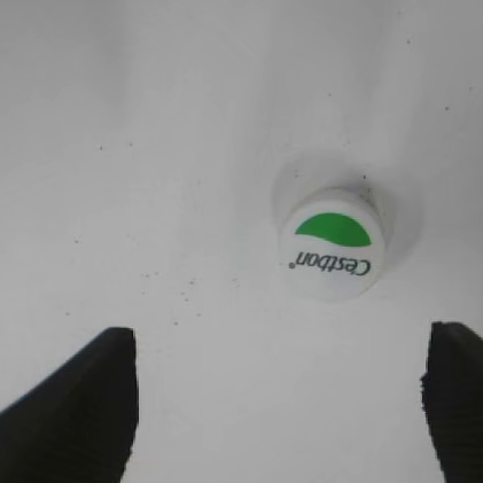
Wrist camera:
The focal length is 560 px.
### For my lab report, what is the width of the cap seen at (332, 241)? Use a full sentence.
The physical width of the cap seen at (332, 241) comes out to 30 mm.

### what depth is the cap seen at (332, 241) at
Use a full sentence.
The camera's distance to the cap seen at (332, 241) comes out to 158 mm.

